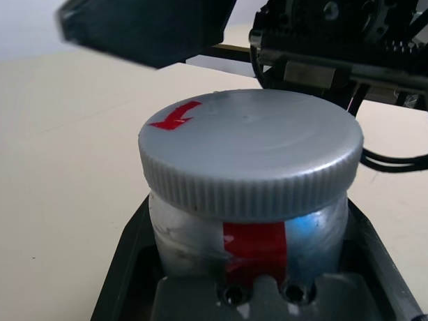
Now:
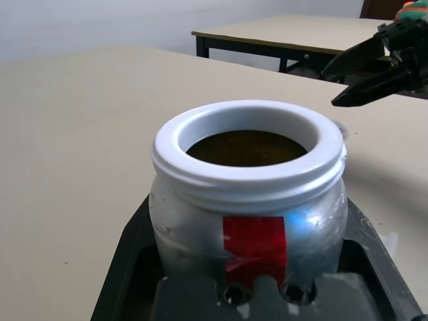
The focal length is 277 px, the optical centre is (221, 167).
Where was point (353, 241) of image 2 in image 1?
on the gripper
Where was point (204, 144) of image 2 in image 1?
moved
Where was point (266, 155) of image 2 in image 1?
moved
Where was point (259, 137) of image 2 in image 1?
moved
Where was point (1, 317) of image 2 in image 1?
out of view
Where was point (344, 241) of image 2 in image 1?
on the gripper
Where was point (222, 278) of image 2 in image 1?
on the gripper
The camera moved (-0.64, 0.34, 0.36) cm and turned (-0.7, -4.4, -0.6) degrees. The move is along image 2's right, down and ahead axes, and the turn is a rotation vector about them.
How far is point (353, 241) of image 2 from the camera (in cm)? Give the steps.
Match in image 1: it moves with the camera, so can't triangulate
Depth ≈ 7.9 cm
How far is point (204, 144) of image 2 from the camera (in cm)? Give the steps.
Match in image 1: it moved, so can't triangulate
Depth ≈ 10.1 cm
